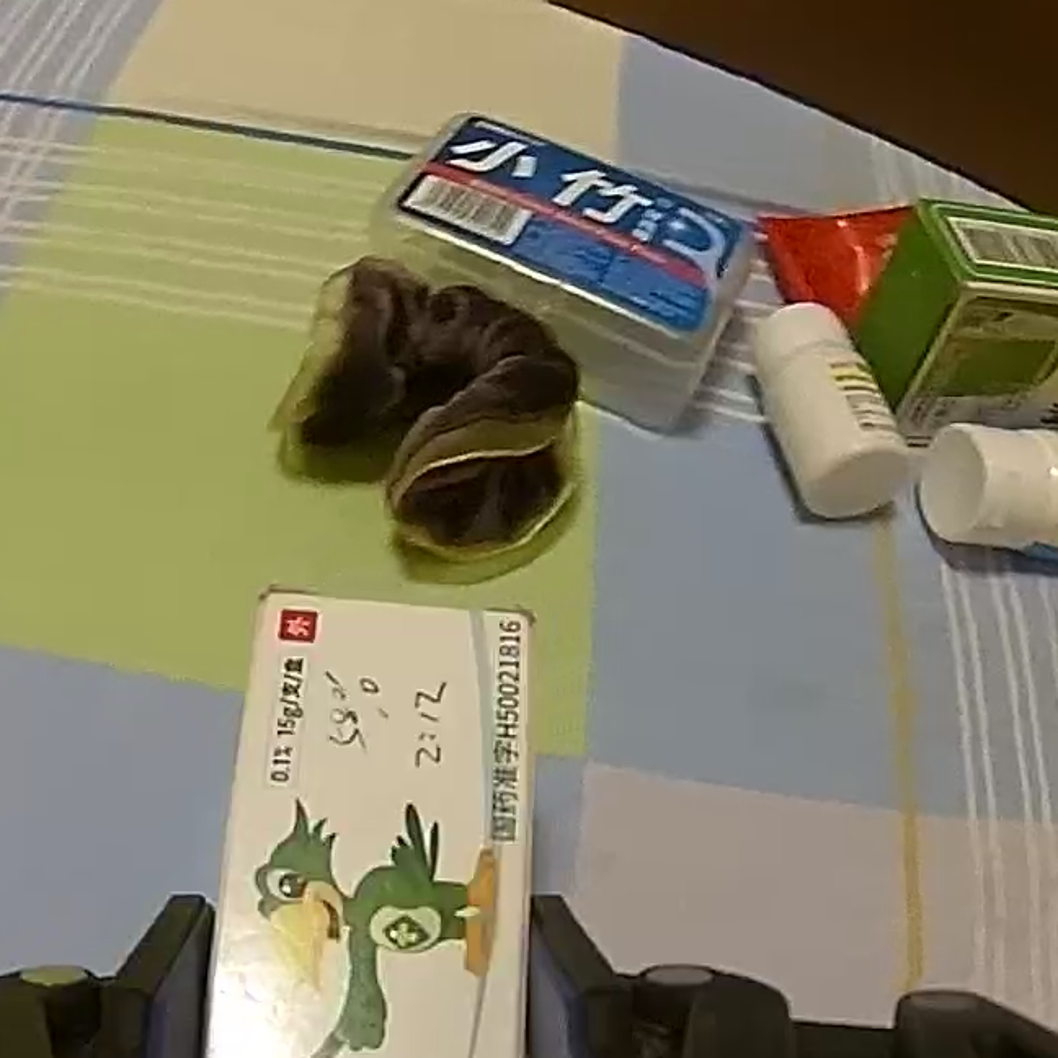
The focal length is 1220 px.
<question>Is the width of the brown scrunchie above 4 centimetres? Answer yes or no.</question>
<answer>Yes.</answer>
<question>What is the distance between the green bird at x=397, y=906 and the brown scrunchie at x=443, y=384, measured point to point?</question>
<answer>Close to 13.8 centimetres.</answer>
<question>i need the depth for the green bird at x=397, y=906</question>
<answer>That's 14.0 centimetres.</answer>
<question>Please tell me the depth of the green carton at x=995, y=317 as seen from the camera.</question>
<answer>24.6 centimetres.</answer>
